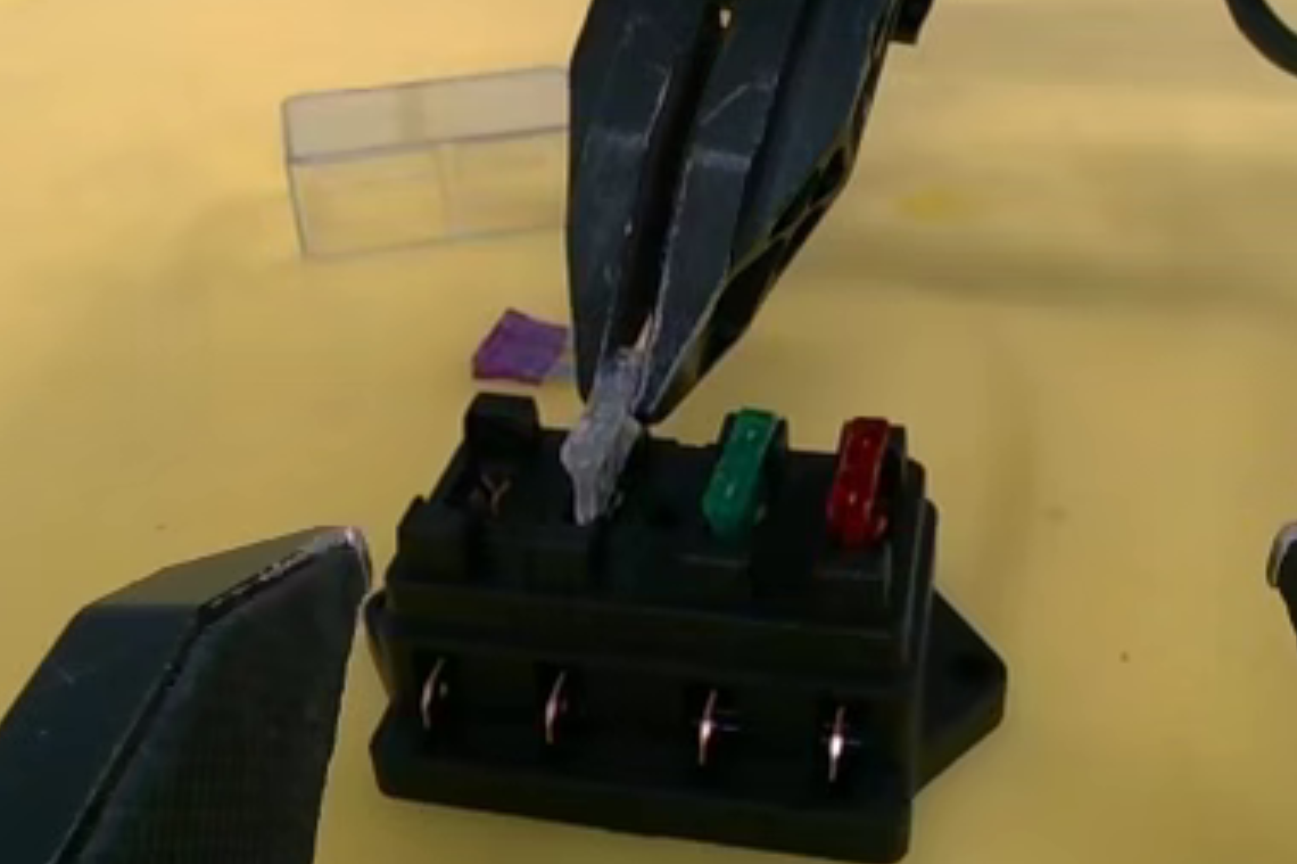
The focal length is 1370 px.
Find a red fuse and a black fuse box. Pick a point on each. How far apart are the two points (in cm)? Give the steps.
Red fuse: pixel (861, 483), depth ≈ 16.5 cm
Black fuse box: pixel (663, 657), depth ≈ 16.6 cm
Offset across the image ≈ 3.2 cm
Depth offset = 16.6 − 16.5 = 0.1 cm
Distance = √(offset across the image² + depth offset²) = √(3.2² + 0.1²) = 3.2 cm
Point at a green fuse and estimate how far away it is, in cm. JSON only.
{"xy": [742, 476], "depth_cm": 16.9}
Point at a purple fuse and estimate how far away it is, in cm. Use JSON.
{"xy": [517, 343], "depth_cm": 26.6}
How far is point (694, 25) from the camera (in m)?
0.17
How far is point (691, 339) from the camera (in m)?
0.17
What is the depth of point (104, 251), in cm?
31.6
